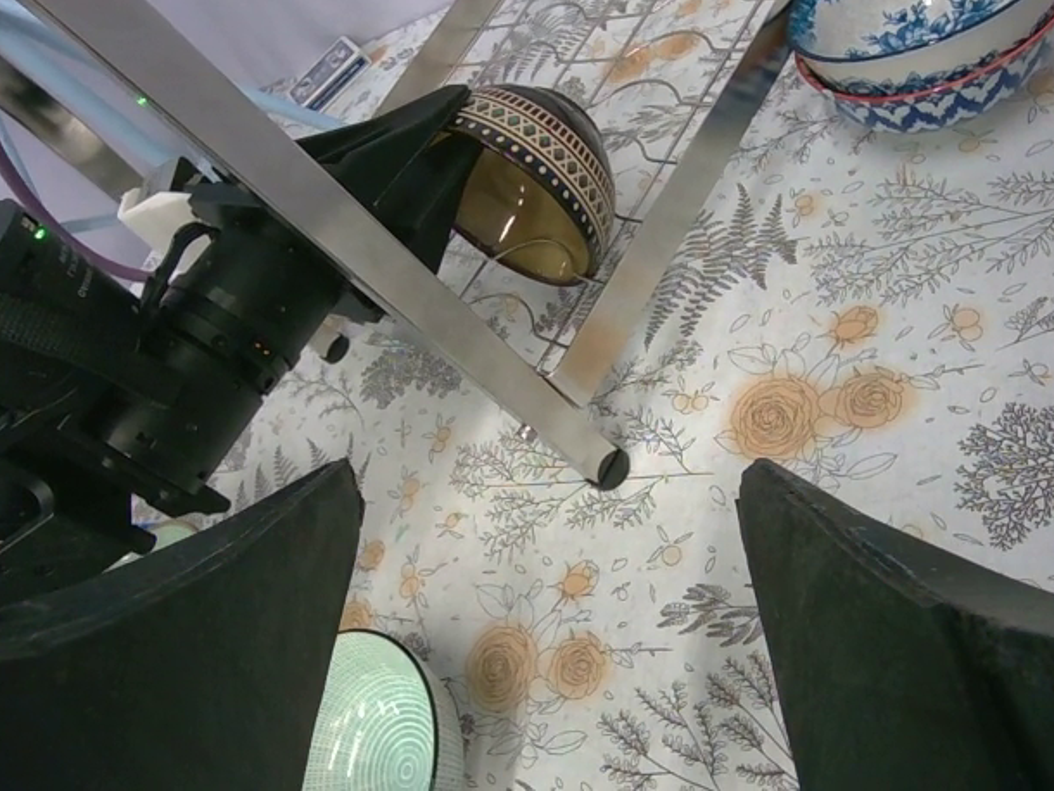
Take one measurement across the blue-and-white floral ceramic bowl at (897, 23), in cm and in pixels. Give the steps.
Actual span ≈ 10.5 cm
Opposite edges: (790, 28), (1037, 28)
Span in pixels = 1037 - 790 = 247 px
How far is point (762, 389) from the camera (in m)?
0.348
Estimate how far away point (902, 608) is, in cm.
8.0
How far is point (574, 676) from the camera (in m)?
0.328
